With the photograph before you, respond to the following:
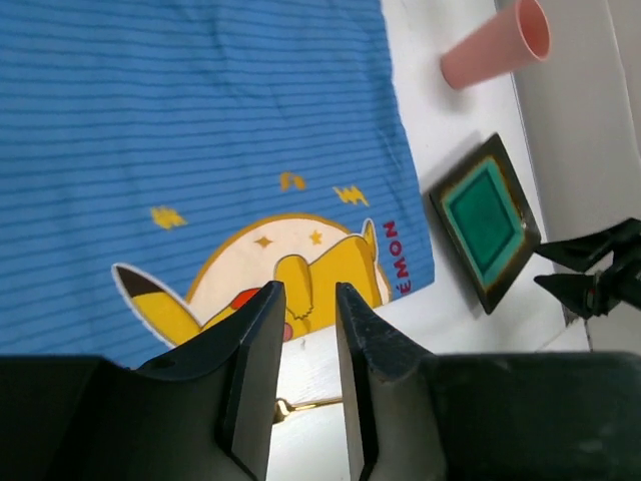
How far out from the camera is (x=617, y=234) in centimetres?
47.3

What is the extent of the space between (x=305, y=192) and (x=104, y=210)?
0.641ft

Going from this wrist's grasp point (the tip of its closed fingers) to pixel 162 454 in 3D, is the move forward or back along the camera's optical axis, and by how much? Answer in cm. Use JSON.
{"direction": "back", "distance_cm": 10.0}

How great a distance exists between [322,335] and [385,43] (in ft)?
1.197

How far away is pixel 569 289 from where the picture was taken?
0.529m

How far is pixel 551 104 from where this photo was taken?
726mm

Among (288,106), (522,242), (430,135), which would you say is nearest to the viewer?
(288,106)

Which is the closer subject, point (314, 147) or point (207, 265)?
point (207, 265)

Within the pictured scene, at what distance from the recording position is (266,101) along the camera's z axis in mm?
404

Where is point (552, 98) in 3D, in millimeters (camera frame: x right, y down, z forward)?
(427, -275, 723)

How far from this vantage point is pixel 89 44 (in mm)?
312

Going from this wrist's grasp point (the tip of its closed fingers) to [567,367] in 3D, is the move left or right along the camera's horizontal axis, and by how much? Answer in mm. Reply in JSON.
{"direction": "right", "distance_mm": 26}

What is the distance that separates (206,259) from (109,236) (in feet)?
0.265

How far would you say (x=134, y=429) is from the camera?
0.042 m

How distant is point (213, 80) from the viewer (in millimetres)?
368

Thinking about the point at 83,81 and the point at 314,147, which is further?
the point at 314,147

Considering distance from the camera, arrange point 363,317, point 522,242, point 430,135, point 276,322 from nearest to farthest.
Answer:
1. point 363,317
2. point 276,322
3. point 430,135
4. point 522,242

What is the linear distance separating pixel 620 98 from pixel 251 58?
2.052 feet

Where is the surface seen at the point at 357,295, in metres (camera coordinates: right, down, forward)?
(0.011, 0.016, 0.125)

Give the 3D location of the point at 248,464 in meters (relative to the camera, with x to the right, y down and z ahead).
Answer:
(-0.016, 0.047, 0.084)

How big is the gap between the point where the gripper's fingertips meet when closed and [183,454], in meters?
0.096

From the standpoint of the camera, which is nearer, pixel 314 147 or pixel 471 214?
pixel 314 147

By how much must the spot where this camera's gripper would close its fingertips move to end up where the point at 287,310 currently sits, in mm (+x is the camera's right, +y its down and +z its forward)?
(-30, 48, 247)

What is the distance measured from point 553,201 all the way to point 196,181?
696mm

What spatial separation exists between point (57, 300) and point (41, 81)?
16.5cm

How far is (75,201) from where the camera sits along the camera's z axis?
11.75 inches

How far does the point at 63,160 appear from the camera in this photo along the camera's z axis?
0.973 ft
